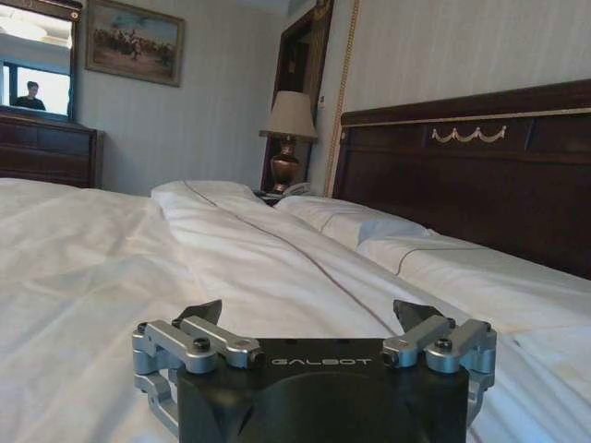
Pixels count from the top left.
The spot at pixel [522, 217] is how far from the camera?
115.1 cm
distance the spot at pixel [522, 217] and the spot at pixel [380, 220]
48.1 cm
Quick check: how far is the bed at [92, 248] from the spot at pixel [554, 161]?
126.9 cm
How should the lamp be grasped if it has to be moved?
Firmly by its base, not the shade.
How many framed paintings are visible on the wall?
One.
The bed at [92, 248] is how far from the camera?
78.2 cm
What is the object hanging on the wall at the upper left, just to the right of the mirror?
It is a framed painting.
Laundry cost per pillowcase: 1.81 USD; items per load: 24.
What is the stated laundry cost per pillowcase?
1.81 USD.
